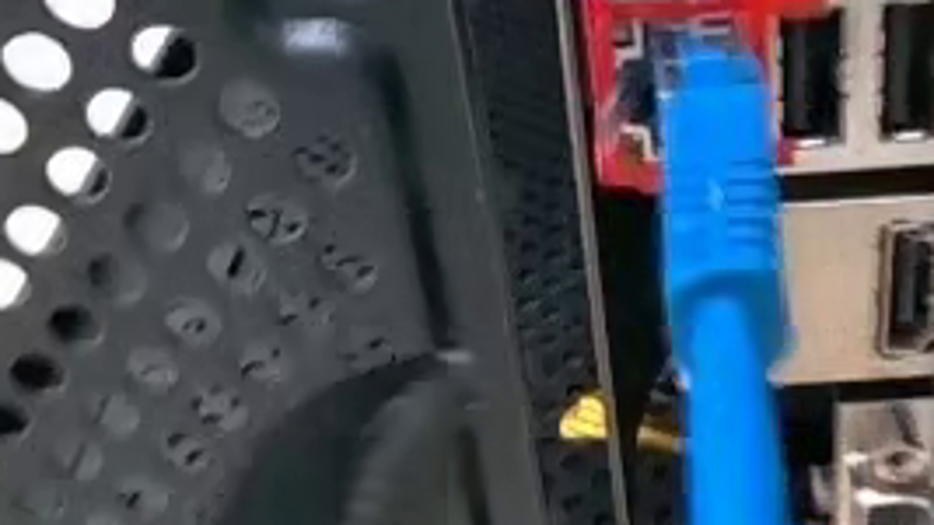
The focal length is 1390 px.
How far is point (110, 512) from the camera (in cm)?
14.2
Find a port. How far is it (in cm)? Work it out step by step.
Location: (907, 22)
Edge pixels: (909, 139), (915, 6)
Size in the image = √((915 − 909)² + (139 − 6)²) = 133 px
Actual size ≈ 1.2 cm
Depth = focal length × actual size / size in the image = 1390 × 1.2 / 133 = 12.5 cm
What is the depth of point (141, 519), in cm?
14.3
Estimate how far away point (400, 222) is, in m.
0.125
